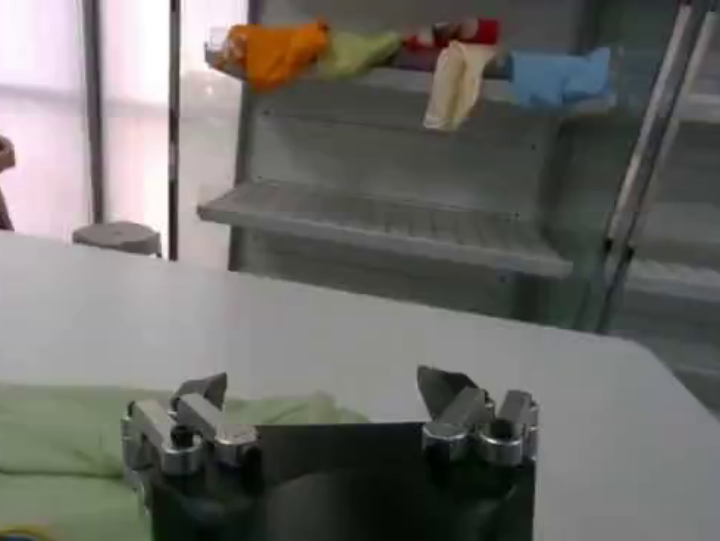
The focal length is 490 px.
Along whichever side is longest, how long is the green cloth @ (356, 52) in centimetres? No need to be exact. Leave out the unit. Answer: 15
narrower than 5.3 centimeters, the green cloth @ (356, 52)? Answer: No
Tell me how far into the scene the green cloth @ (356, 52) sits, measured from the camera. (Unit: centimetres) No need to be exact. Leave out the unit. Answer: 100
